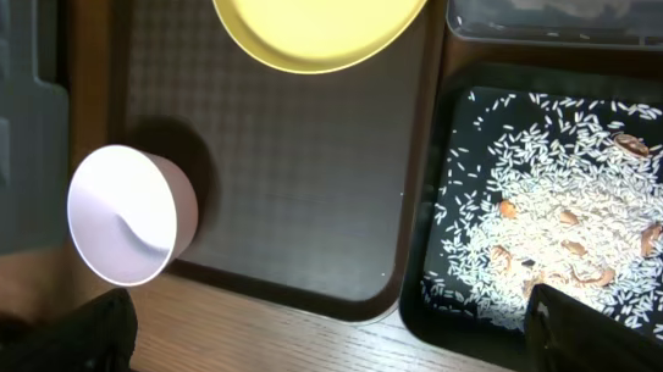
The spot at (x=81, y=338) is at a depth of 0.075 metres.
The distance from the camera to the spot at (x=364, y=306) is 0.314 metres.
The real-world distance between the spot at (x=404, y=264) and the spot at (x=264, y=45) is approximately 0.203 metres.
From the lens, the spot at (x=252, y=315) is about 0.350 metres away.
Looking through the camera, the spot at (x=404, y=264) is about 0.293 metres away.
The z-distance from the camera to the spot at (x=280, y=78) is 0.321 metres.
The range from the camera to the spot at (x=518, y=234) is 0.276 metres.
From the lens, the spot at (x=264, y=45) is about 0.316 metres away.
